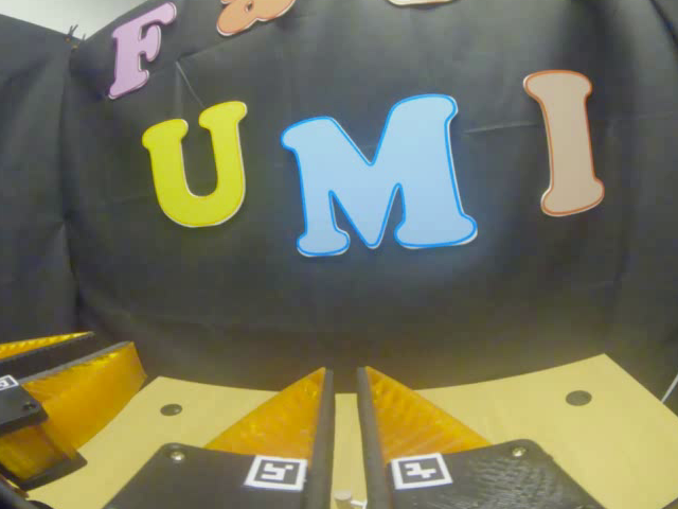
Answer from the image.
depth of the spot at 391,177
57.7 cm
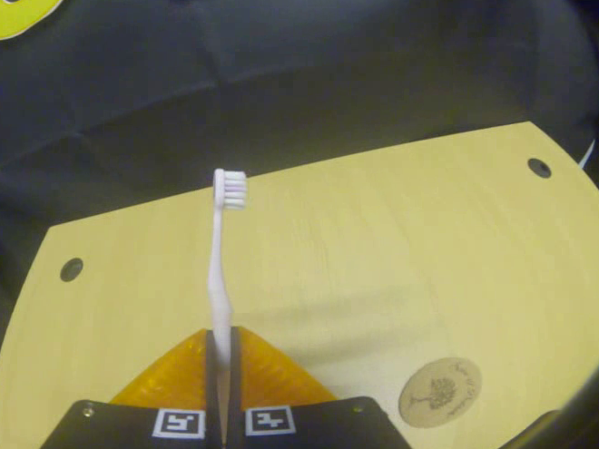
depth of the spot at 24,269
57.7 cm
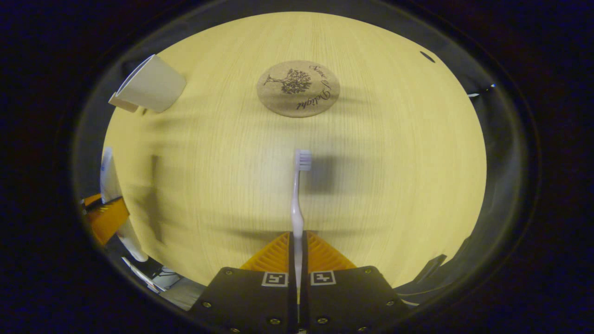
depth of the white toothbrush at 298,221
13.8 cm
